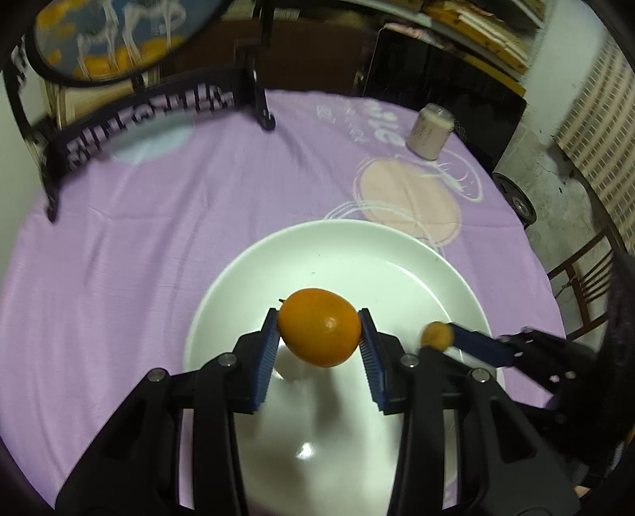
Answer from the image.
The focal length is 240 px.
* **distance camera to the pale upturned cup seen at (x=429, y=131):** 13.3 in
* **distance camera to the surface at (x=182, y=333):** 6.5 in
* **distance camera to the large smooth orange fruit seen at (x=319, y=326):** 3.9 in
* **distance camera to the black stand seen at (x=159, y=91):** 9.3 in
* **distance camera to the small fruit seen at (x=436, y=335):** 5.9 in
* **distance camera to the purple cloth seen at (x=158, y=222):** 8.7 in
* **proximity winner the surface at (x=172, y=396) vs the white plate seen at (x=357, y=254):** the surface at (x=172, y=396)
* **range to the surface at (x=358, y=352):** 7.2 in
